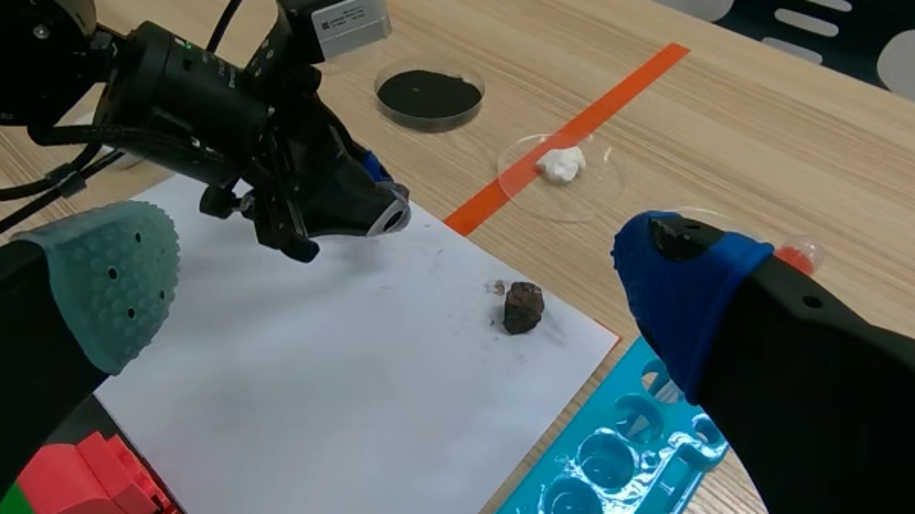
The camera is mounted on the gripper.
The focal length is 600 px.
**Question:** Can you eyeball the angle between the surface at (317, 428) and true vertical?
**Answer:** 90°

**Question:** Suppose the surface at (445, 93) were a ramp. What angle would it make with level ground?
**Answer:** 1°

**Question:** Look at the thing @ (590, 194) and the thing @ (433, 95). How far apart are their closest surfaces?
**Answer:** 0.037 metres

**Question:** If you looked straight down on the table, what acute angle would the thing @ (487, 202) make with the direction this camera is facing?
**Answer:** 38°

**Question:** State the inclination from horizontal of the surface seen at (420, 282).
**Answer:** 1°

